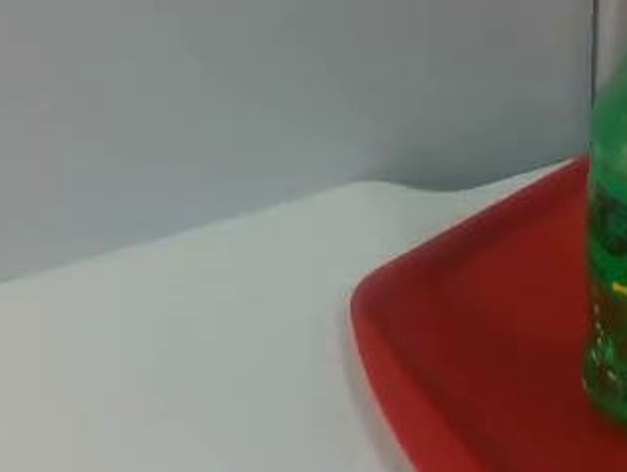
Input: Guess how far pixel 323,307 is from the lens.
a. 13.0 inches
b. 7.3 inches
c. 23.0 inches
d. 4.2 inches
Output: c. 23.0 inches
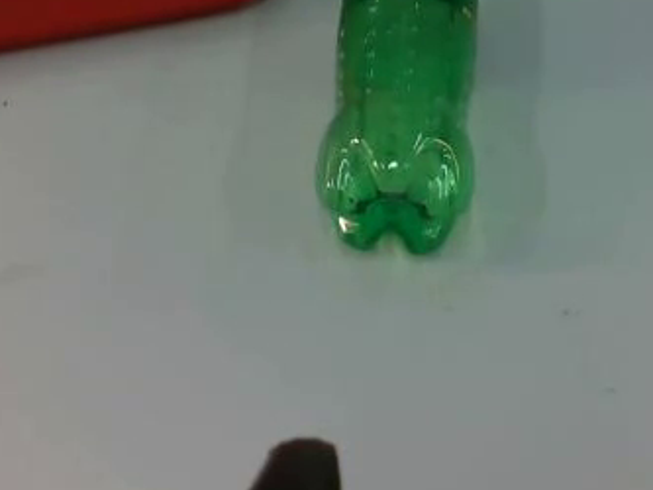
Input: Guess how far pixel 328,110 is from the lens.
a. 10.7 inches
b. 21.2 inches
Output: b. 21.2 inches
